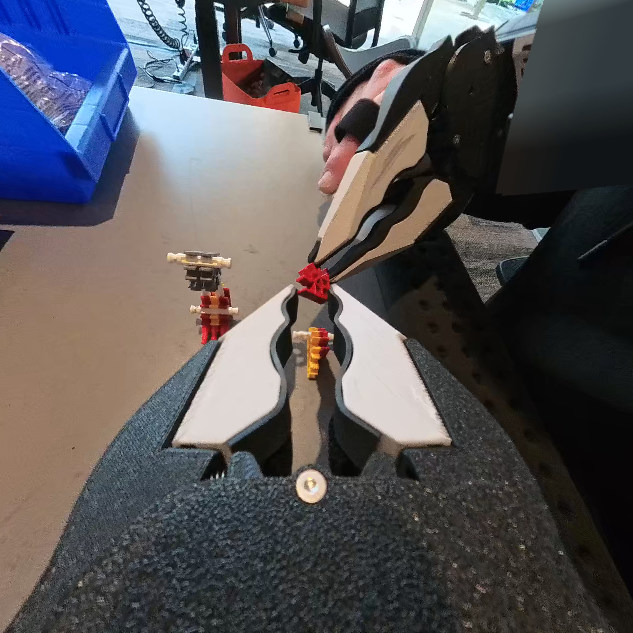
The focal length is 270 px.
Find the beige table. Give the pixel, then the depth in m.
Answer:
[103, 342], 0.183 m

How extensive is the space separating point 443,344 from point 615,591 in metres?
0.162

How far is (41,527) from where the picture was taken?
13.4 cm

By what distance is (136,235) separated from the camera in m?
0.231

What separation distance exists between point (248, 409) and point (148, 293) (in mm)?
183

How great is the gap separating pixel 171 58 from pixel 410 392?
271.9 cm

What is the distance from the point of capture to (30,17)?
25.9cm

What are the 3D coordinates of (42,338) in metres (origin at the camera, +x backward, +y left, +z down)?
(-0.177, 0.182, 0.015)

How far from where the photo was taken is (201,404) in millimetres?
72

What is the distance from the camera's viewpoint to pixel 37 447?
0.149 metres

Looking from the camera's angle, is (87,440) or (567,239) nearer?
(87,440)

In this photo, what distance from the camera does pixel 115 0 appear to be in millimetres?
2154

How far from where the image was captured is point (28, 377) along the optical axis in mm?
164

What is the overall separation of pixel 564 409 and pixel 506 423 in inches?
2.25

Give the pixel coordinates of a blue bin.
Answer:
(61, 120)

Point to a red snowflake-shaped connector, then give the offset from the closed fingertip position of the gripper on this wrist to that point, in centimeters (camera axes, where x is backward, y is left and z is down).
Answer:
(313, 281), offset (0.4, 0.2, -0.4)

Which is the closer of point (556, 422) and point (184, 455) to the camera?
point (184, 455)

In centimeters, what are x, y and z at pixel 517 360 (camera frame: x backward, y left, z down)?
(-24.0, -18.2, 4.0)

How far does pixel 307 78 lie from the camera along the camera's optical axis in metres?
1.757

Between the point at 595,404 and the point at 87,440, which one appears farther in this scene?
the point at 595,404
